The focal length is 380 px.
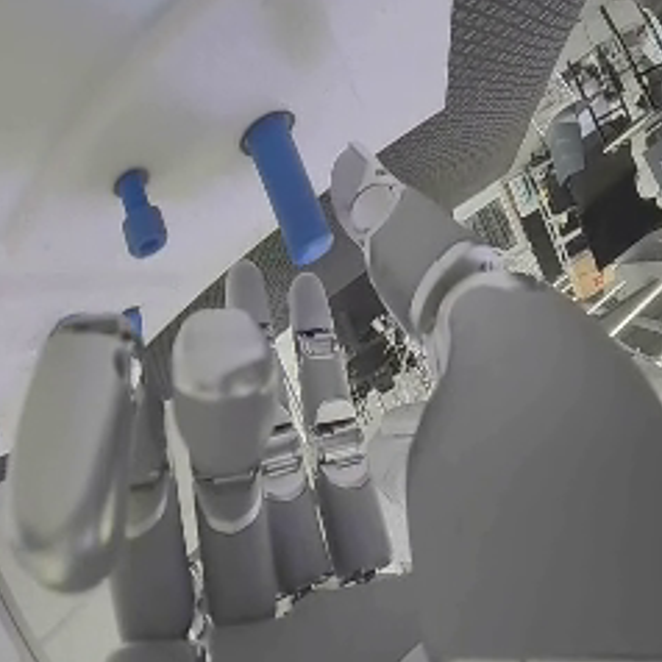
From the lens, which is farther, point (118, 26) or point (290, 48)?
point (290, 48)

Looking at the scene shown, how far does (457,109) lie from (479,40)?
70 millimetres

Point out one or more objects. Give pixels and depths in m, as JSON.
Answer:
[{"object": "smaller blue peg", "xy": [140, 210], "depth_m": 0.110}, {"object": "blue cylinder", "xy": [282, 190], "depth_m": 0.125}]

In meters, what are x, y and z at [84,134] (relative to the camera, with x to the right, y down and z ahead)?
(-0.068, -0.042, 0.087)

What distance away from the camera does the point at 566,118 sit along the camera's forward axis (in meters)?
1.529

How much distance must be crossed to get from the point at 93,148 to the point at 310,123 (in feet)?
0.285

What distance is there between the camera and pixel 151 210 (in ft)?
0.363

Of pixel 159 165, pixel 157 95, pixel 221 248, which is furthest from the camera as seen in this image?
pixel 221 248

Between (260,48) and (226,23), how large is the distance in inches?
0.63

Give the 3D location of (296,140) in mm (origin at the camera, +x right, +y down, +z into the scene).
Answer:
(-16, -66, 155)

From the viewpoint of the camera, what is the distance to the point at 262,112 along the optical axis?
4.99 inches

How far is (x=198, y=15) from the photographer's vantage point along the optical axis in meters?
0.079

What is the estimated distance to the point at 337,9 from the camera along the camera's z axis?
4.01 inches

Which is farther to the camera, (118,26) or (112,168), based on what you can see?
(112,168)

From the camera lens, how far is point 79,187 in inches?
3.98

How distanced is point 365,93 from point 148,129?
0.094 meters

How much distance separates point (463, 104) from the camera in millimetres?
225

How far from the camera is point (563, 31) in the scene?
18.2 cm
